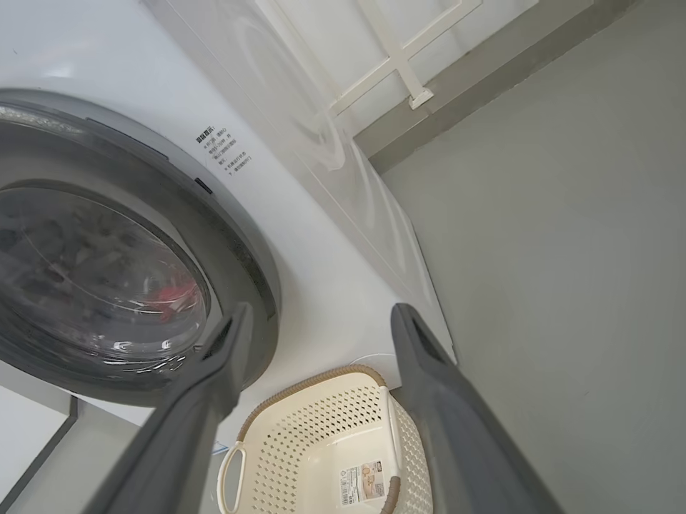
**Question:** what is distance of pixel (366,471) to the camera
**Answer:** The depth is 56.0 centimetres.

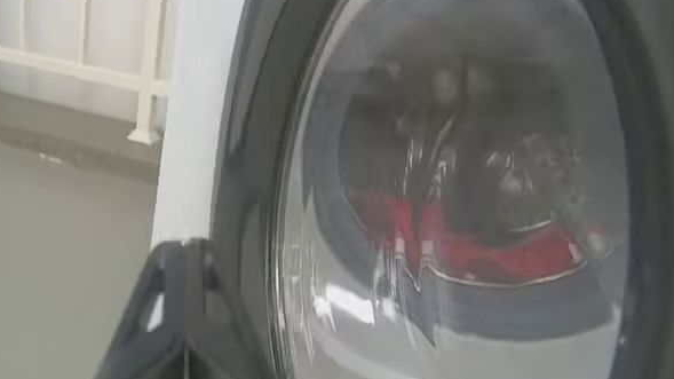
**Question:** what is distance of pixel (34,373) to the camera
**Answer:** The depth is 71.7 centimetres.

